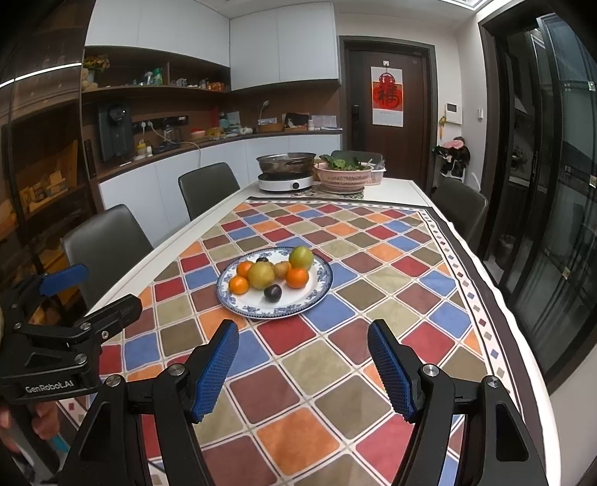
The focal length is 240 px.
Q: Please tell me the depth of the point at x=446, y=233 as seen from the camera. No need to be exact.
A: From where the picture was taken, the point at x=446, y=233 is about 60 centimetres away.
Q: Which is the more faraway one, the point at x=362, y=413 or the point at x=421, y=202?
A: For the point at x=362, y=413 versus the point at x=421, y=202, the deeper object is the point at x=421, y=202.
Q: Along the viewing direction, how far away is the point at x=137, y=329? No need to be exact.
A: The distance from the camera to the point at x=137, y=329 is 33 centimetres.
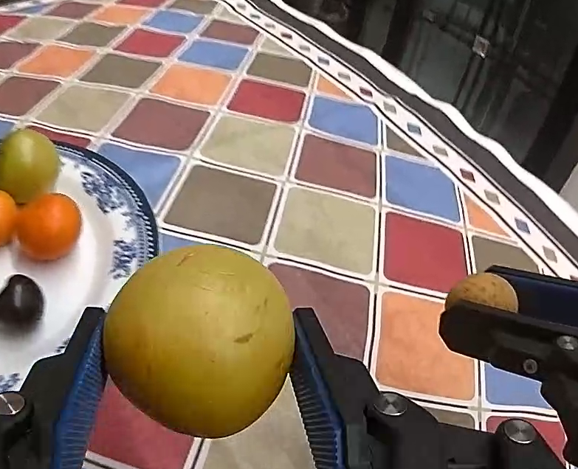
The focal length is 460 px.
Q: Please tell me the depth of the point at x=181, y=275 as seen from the camera. No need to be exact.
A: From where the picture was taken, the point at x=181, y=275 is about 10 centimetres away.
Q: Which is the more faraway one, the point at x=97, y=245 or the point at x=526, y=433?
A: For the point at x=97, y=245 versus the point at x=526, y=433, the deeper object is the point at x=97, y=245.
Q: Along the viewing direction, how far away is the point at x=508, y=359? No need to be exact.
A: The distance from the camera to the point at x=508, y=359 is 13 centimetres.
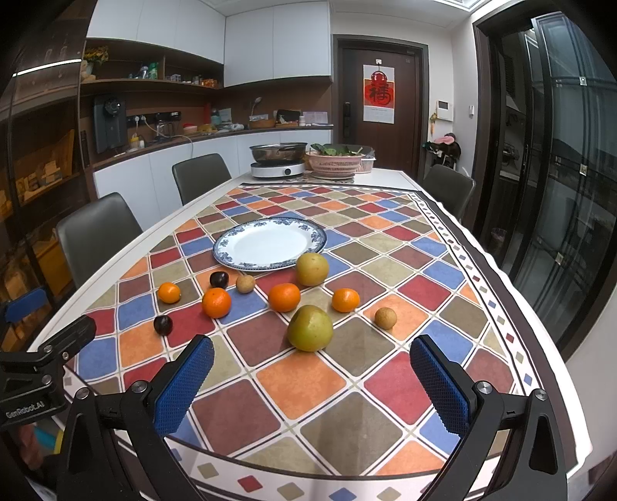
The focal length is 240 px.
Q: Please tell me the depth of the point at x=305, y=74 as seen from the camera. No need to be exact.
A: From where the picture was taken, the point at x=305, y=74 is about 157 centimetres away.
Q: Which is the more faraway one, the point at x=388, y=148 or the point at x=133, y=374?
A: For the point at x=388, y=148 versus the point at x=133, y=374, the deeper object is the point at x=388, y=148.
Q: Along the viewing direction, how far away is the point at x=422, y=160? No need to be exact.
A: The distance from the camera to the point at x=422, y=160 is 211 centimetres.
